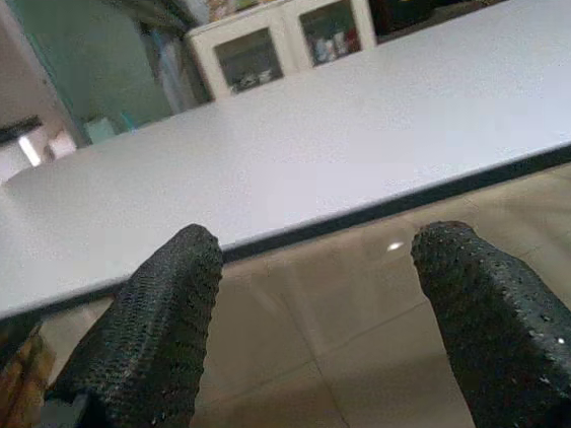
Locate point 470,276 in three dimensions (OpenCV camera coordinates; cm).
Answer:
(3.6, 1.2, 8.0)

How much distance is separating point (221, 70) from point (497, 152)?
117.9 cm

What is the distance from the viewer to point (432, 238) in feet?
0.32

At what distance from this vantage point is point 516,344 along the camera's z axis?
2.56 inches

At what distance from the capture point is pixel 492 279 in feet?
0.24

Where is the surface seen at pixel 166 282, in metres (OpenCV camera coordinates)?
(-0.021, 0.012, 0.073)

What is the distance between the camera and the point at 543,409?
5.9 cm

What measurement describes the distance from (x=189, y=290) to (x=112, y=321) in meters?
0.01

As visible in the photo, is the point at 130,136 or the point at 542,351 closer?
the point at 542,351

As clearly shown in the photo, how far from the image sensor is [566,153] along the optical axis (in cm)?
29.5

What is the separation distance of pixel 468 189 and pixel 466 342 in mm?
250

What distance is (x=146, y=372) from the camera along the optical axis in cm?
6.1

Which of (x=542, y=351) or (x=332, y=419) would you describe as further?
(x=332, y=419)

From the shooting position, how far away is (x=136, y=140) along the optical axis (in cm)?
77.1

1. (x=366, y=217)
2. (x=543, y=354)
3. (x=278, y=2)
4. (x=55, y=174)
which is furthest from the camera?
(x=278, y=2)

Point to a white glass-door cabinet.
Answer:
(285, 34)

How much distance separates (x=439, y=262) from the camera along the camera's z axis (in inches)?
3.65
